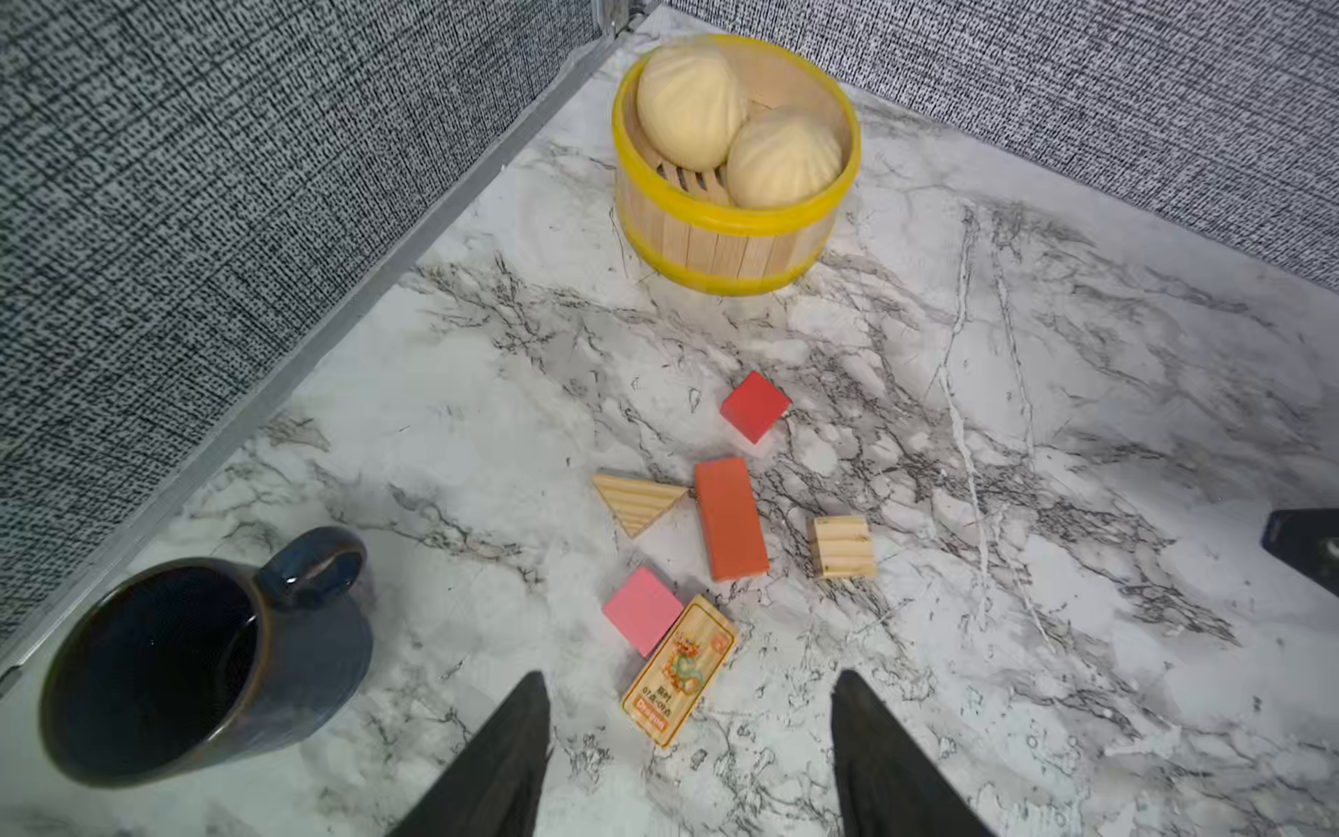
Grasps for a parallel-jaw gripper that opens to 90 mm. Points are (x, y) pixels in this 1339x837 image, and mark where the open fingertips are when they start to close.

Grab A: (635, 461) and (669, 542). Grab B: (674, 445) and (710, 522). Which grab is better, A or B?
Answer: A

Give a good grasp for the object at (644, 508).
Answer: [[581, 477], [676, 533]]

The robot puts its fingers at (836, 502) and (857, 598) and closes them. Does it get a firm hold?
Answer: Yes

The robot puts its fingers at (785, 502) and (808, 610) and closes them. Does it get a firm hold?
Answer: No

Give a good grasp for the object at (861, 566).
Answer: [[790, 550], [882, 550]]

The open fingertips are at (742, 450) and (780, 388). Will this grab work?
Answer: Yes

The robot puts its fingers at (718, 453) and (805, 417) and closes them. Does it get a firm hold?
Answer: No

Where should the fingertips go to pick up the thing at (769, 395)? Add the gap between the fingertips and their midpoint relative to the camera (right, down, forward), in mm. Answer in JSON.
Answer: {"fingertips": [[720, 383], [784, 440]], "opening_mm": 51, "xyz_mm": [39, -10, 291]}

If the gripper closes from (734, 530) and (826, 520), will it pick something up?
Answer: No

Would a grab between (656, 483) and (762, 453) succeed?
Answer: No

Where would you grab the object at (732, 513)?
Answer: [[681, 529], [770, 513]]

